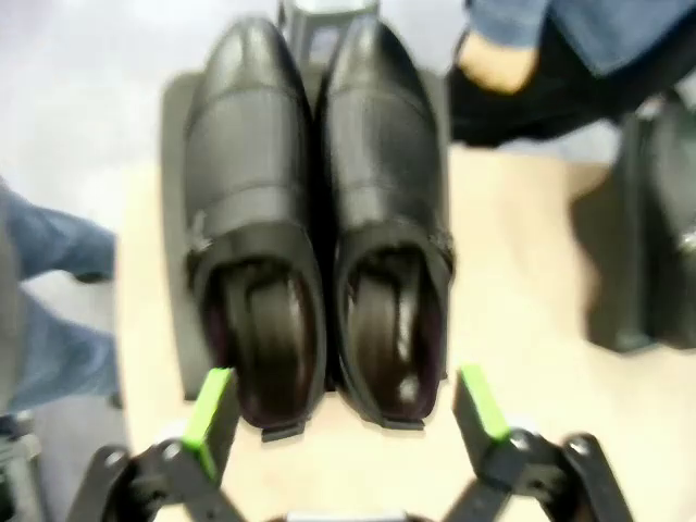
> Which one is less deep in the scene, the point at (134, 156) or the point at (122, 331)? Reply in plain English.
Out of the point at (134, 156) and the point at (122, 331), closest to the camera is the point at (122, 331).
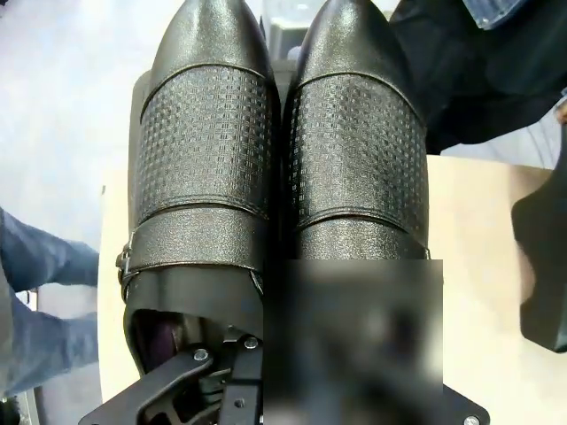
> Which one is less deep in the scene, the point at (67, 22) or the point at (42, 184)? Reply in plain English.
Out of the point at (67, 22) and the point at (42, 184), closest to the camera is the point at (42, 184).
